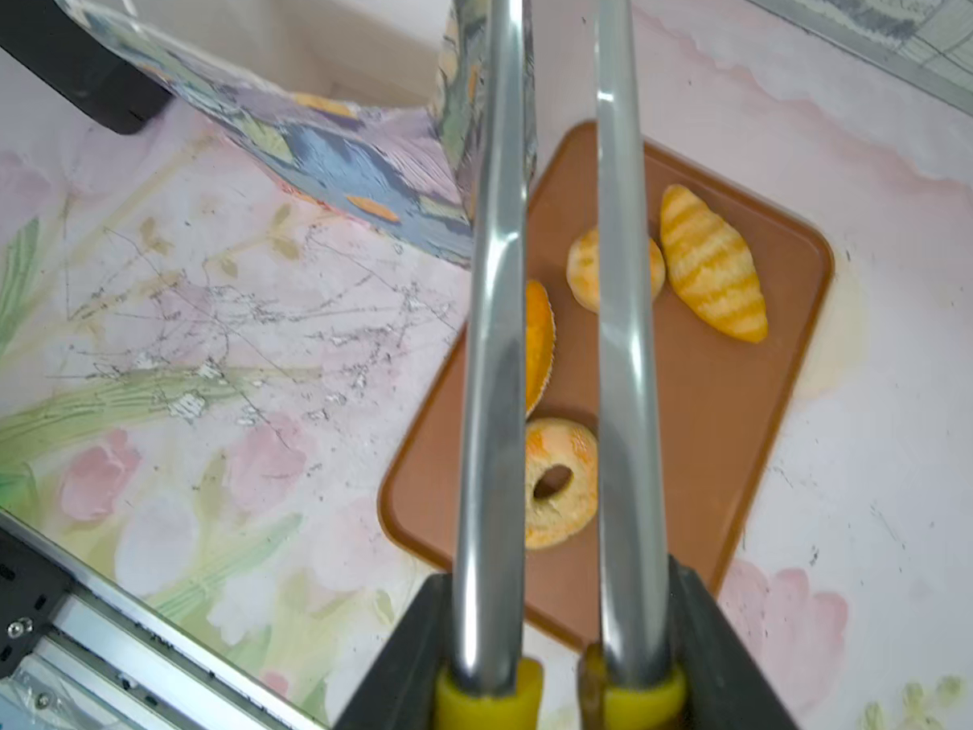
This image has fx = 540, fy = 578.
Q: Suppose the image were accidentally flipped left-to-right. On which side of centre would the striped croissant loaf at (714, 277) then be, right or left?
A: left
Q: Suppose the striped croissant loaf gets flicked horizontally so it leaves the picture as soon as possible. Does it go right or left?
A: right
